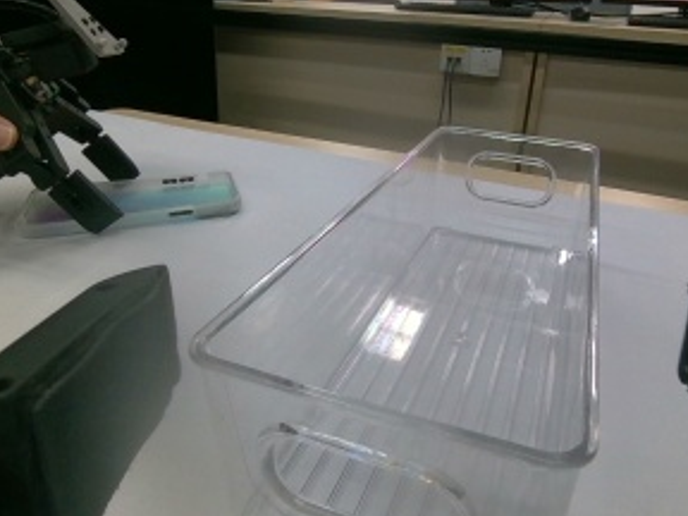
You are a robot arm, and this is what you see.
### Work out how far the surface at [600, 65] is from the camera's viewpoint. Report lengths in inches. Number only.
52.4

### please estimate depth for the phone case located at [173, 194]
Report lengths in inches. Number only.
16.1

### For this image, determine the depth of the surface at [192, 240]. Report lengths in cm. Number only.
35.1

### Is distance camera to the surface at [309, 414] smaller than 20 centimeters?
Yes.

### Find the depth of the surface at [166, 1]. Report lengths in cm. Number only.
133.7

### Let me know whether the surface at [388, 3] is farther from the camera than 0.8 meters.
Yes.

